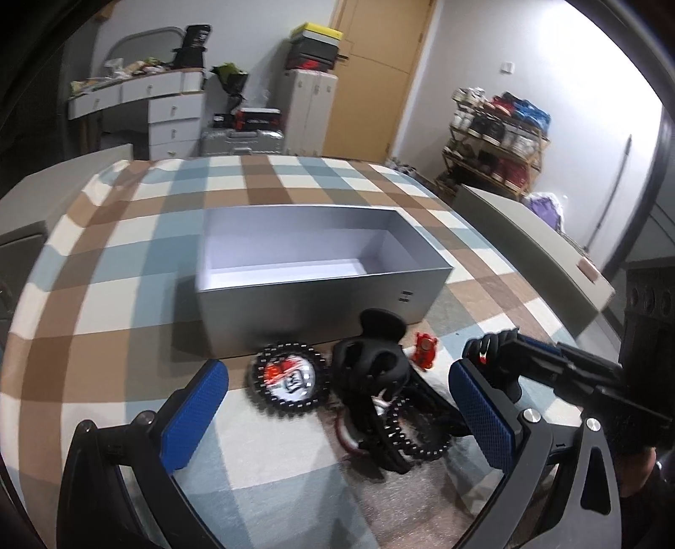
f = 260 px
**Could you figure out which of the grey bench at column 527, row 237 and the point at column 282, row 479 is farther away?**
grey bench at column 527, row 237

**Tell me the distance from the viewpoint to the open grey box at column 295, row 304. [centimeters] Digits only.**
15.2

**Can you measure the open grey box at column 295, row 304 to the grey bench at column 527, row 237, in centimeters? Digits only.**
47.5

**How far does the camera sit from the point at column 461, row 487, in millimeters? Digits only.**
121

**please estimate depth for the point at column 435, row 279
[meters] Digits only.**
0.189

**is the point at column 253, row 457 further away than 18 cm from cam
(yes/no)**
no

